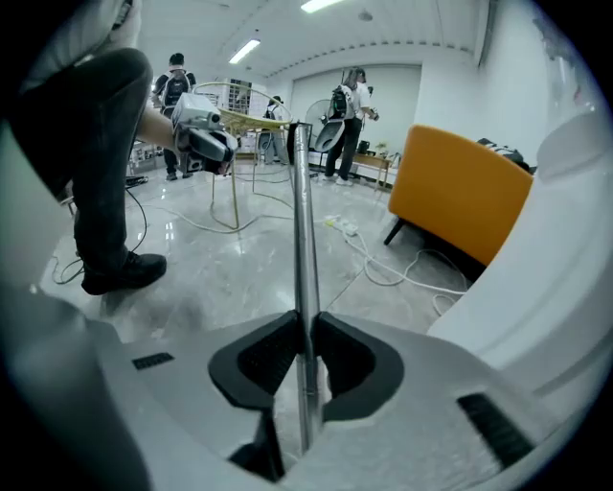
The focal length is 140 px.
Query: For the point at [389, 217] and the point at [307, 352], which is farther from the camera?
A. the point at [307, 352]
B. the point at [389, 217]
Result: B. the point at [389, 217]
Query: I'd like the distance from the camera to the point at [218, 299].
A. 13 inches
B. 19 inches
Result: A. 13 inches
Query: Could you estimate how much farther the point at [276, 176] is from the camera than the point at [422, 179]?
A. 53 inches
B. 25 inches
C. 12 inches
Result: A. 53 inches
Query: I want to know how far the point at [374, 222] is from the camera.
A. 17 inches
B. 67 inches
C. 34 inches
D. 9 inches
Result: C. 34 inches
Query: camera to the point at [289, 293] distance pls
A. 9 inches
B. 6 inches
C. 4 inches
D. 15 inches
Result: D. 15 inches
